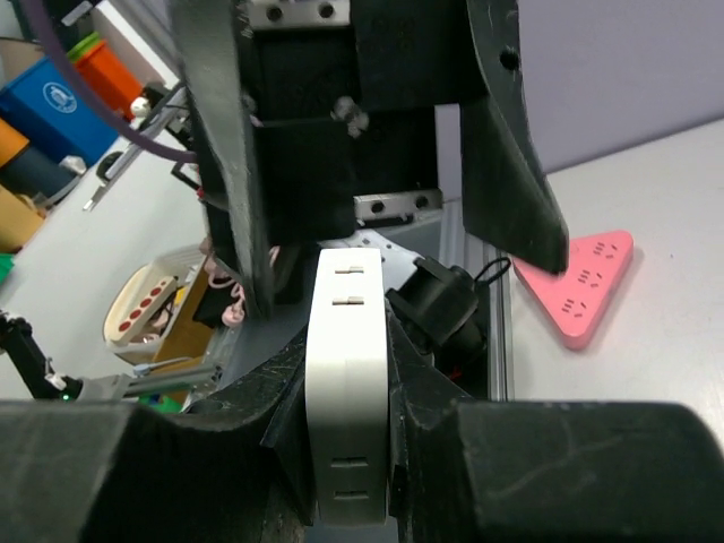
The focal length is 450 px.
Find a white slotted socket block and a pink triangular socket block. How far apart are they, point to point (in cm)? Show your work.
White slotted socket block: pixel (345, 378), depth ≈ 8.9 cm
Pink triangular socket block: pixel (574, 299), depth ≈ 49.2 cm
Difference across the image ≈ 23.1 cm
Depth difference = 49.2 - 8.9 = 40.3 cm
Straight-line distance = sqrt(difference across the image^2 + depth difference^2) = sqrt(23.1^2 + 40.3^2) = 46.5 cm
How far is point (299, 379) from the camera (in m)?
0.10
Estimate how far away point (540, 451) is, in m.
0.04
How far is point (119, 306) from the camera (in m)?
1.32
